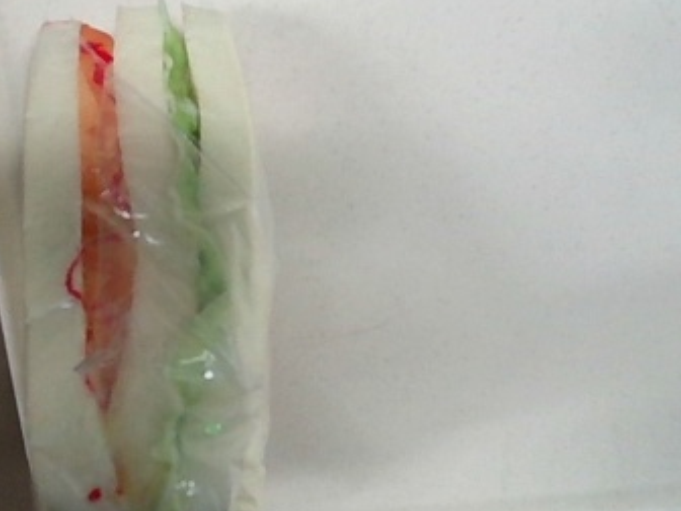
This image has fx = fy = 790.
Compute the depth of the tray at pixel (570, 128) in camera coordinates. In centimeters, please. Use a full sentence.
The tray at pixel (570, 128) lies at roughly 24.2 centimetres from the camera.
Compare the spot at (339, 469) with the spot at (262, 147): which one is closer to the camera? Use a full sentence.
In the comparison between the spot at (339, 469) and the spot at (262, 147), the closer to the camera is the spot at (262, 147).
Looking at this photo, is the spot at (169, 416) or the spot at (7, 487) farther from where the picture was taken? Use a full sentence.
Between the spot at (169, 416) and the spot at (7, 487), the object deeper in the scene is the spot at (7, 487).
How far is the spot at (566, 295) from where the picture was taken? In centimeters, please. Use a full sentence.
The z-distance from the camera to the spot at (566, 295) is 25.9 centimetres.
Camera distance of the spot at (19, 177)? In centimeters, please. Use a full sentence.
The depth of the spot at (19, 177) is 22.1 centimetres.
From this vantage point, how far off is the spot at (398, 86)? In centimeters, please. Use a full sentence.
Seen from the camera, the spot at (398, 86) lies at a depth of 23.1 centimetres.
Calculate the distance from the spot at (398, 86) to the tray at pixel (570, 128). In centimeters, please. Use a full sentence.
The straight-line distance between the spot at (398, 86) and the tray at pixel (570, 128) is 5.4 centimetres.
